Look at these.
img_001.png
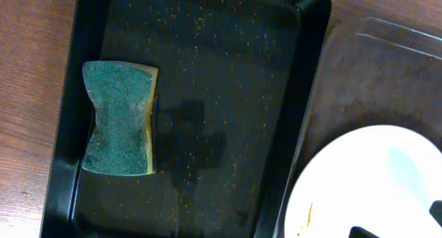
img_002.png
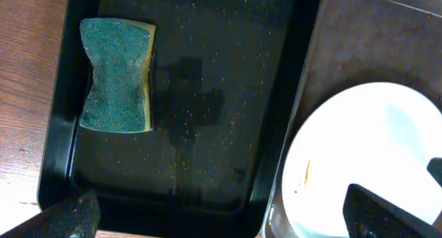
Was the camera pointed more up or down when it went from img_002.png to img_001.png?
up
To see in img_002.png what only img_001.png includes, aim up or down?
up
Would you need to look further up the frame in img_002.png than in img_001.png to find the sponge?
yes
